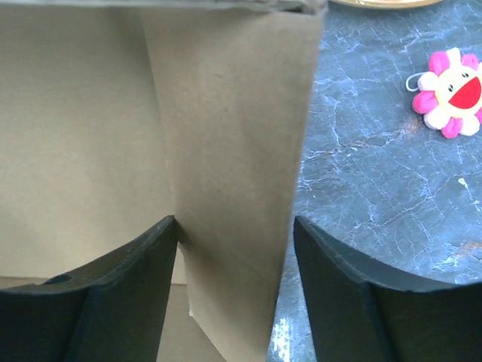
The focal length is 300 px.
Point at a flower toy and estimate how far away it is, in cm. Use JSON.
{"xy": [449, 98], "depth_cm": 21.9}
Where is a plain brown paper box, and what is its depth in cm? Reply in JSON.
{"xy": [233, 67], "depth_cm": 8.7}
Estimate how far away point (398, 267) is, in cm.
20.8
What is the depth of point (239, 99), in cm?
9.1
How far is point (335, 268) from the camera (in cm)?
8.7
